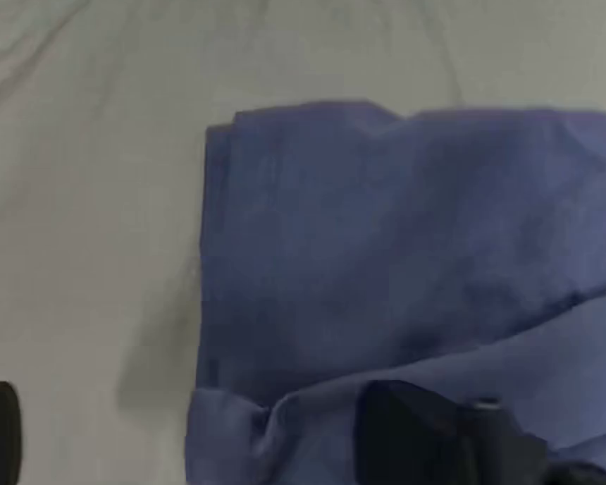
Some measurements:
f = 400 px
[request] At what distance from the camera does point (295,243) appear?
[reply] 6.2 in
[request] Straight-line distance, point (250,197) to point (19,339)?
[reply] 4.3 in
[request] Is point (248,3) less than 3.5 in away from where the picture was taken? Reply YES or NO.
[reply] NO
[request] Guess how far point (19,339) is from the lens.
[reply] 4.9 in
[request] Which is nearer in depth, point (504,129) or point (39,464)?
[reply] Point (39,464)
